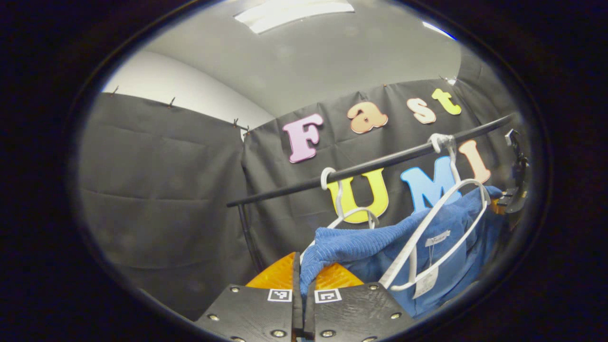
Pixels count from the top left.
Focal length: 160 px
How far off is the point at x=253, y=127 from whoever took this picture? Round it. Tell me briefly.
About 127 centimetres.

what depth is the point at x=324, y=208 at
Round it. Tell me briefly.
76 centimetres or so.

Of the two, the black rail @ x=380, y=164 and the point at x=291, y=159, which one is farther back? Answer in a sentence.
It would be the point at x=291, y=159.

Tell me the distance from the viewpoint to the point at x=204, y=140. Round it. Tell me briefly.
84 centimetres from the camera.

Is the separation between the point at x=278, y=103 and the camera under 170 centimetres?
No.

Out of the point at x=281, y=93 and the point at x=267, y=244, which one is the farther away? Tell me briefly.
The point at x=281, y=93, by depth.

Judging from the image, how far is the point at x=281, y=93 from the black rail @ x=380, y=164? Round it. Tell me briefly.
Looks like 258 centimetres.

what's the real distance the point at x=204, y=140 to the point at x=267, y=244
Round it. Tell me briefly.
Just about 87 centimetres.

